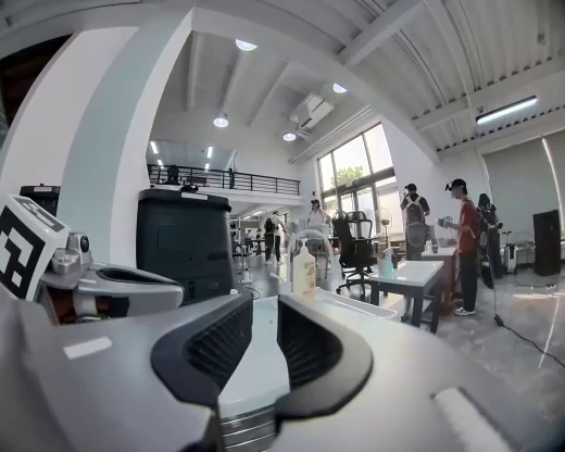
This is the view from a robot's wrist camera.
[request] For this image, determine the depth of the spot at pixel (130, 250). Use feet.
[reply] 1.6 feet
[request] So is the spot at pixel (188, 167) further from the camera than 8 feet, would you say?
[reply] Yes
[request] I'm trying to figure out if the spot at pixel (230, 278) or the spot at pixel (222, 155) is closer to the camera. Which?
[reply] The spot at pixel (230, 278)
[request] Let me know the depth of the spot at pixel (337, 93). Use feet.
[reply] 13.8 feet
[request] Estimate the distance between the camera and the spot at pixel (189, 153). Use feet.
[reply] 17.2 feet
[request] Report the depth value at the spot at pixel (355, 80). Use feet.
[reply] 4.2 feet
